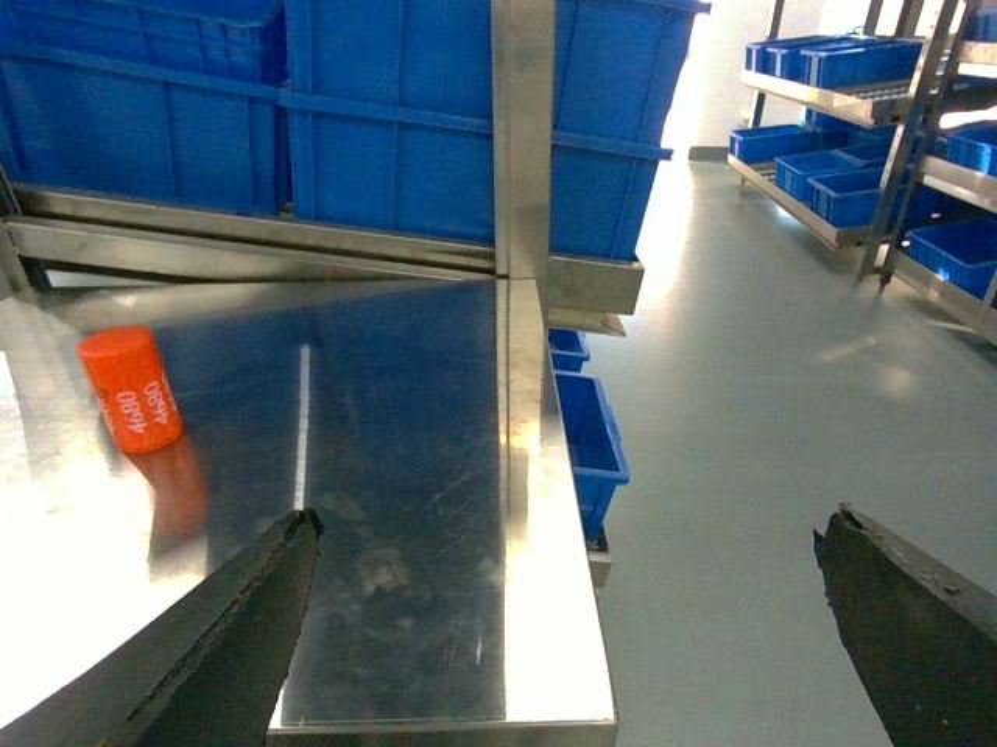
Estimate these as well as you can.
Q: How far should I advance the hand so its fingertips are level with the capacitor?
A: Approximately 298mm.
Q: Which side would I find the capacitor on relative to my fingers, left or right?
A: Left.
